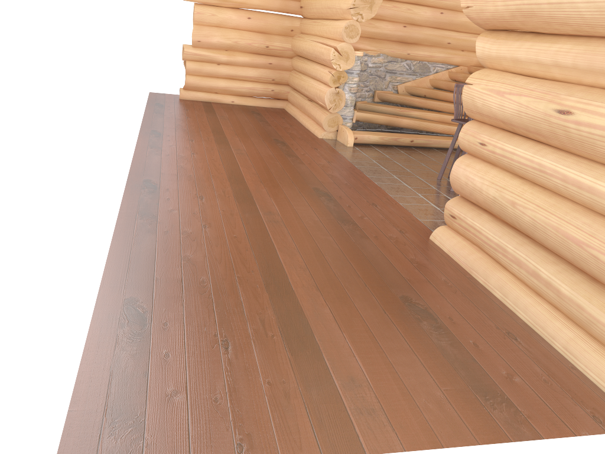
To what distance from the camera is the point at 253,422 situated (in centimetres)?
249

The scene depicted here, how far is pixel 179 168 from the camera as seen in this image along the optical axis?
635 centimetres

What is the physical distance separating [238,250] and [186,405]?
6.22 feet

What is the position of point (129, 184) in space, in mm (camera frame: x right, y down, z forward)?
(-1835, -449, 5563)

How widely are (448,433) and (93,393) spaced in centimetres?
175

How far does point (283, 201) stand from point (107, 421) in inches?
139

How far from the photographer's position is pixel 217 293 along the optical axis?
142 inches

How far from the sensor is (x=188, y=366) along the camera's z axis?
2830 millimetres

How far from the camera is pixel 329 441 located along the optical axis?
244 centimetres

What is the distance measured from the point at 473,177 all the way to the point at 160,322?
2.90 m

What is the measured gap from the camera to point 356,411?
8.71ft

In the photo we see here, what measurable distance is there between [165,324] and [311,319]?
36.6 inches

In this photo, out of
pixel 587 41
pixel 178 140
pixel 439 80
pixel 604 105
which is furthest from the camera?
pixel 439 80

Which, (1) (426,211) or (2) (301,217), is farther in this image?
(1) (426,211)

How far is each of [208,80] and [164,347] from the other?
30.6ft

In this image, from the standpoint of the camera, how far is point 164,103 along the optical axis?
417 inches

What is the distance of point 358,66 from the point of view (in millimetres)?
8902

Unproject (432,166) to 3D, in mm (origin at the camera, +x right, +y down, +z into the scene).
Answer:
(2024, -932, 8139)

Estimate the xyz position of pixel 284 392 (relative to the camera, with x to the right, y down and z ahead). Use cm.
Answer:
(-9, 86, 272)

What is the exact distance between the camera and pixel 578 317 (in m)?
3.39

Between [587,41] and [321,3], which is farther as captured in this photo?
[321,3]

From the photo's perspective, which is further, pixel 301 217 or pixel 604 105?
pixel 301 217

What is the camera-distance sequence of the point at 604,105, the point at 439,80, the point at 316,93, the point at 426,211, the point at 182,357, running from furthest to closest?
the point at 439,80 > the point at 316,93 > the point at 426,211 > the point at 604,105 > the point at 182,357
